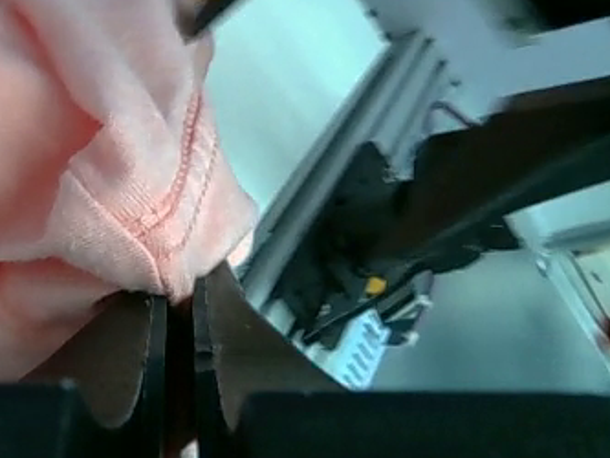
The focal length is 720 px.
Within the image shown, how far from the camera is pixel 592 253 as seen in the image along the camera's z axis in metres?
0.960

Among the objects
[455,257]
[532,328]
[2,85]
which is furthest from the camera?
[532,328]

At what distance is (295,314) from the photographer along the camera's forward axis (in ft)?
1.723

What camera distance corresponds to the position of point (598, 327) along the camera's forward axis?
957mm

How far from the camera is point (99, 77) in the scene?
0.468ft

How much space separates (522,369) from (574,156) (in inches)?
24.22

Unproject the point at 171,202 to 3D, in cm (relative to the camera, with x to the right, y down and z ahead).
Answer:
(-2.4, -0.5, 12.8)

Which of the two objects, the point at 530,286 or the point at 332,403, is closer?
the point at 332,403

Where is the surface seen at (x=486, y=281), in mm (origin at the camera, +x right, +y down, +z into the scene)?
(181, 51, 769)

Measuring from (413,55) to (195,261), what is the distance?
0.684 meters

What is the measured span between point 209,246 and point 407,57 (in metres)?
0.668

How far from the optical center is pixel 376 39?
28.77 inches

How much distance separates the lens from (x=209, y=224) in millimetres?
136

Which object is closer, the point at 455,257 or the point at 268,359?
the point at 268,359

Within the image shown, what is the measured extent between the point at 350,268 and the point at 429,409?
0.539 meters

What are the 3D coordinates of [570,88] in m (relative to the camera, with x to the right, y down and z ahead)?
(0.079, -0.043, 0.226)

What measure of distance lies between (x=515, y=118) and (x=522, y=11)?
0.035m

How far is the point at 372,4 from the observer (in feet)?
2.591

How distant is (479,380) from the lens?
712 mm

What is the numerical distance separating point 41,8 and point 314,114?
0.472m

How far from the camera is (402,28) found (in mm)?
805

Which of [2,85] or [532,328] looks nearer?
[2,85]

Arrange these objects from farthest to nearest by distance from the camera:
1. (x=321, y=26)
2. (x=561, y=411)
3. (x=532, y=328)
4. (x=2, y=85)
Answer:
(x=532, y=328), (x=321, y=26), (x=2, y=85), (x=561, y=411)
